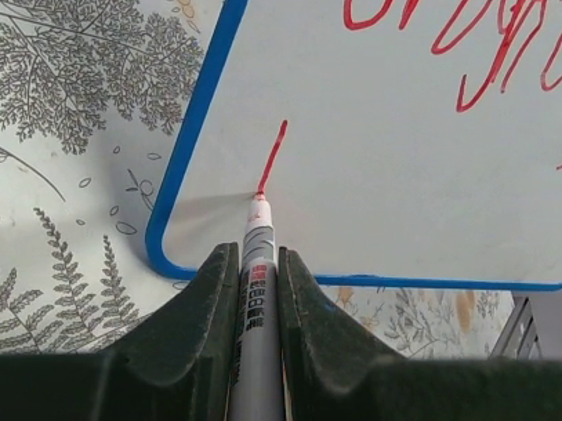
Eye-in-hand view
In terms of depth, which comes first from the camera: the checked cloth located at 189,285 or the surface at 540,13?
not in frame

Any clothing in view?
nope

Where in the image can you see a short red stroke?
275,155

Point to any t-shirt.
not in frame

